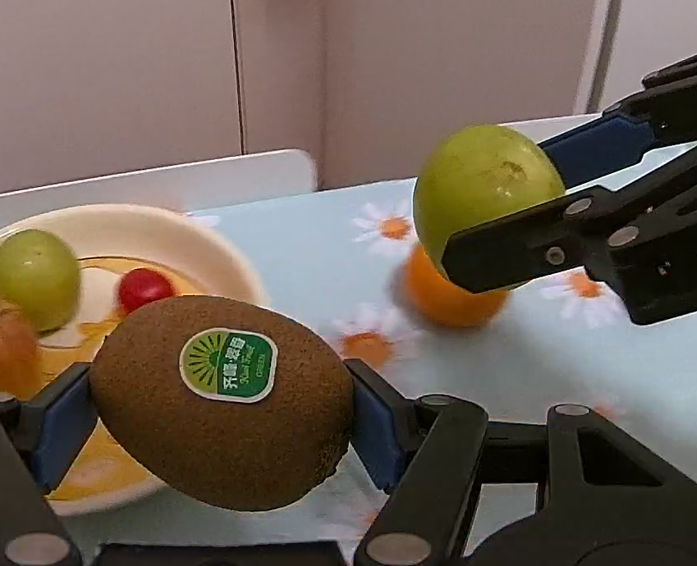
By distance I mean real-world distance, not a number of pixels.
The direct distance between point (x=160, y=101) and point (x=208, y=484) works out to 123.5 centimeters.
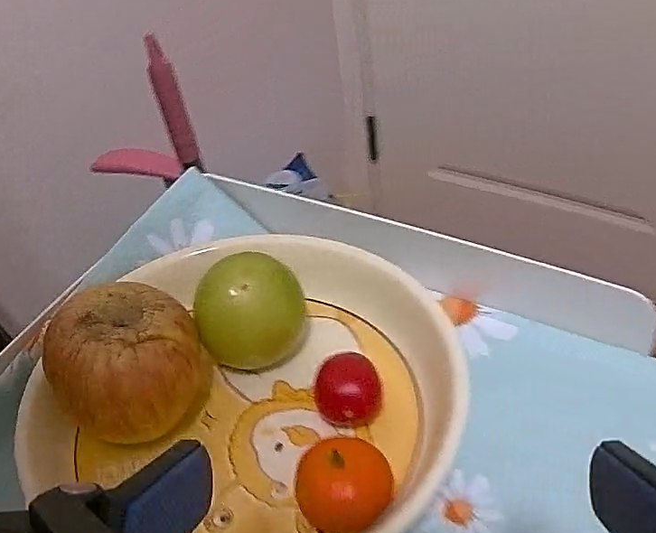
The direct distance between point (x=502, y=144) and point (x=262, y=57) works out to 49.6 centimeters.
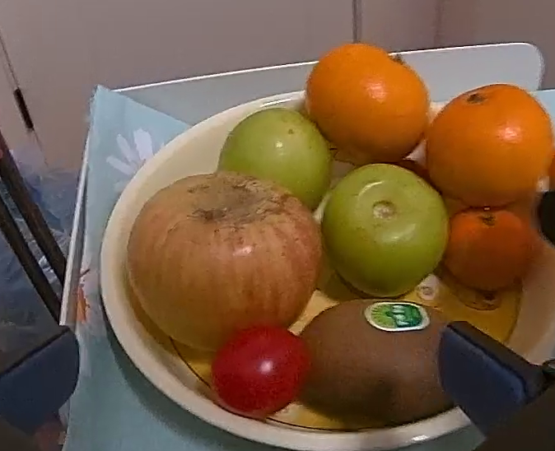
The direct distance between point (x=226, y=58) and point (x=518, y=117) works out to 111.0 centimeters.
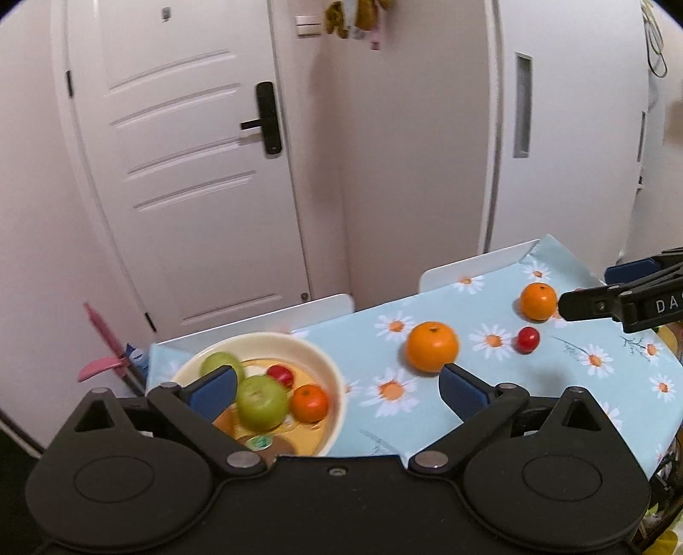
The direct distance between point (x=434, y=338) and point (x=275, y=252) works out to 106.2 centimeters.
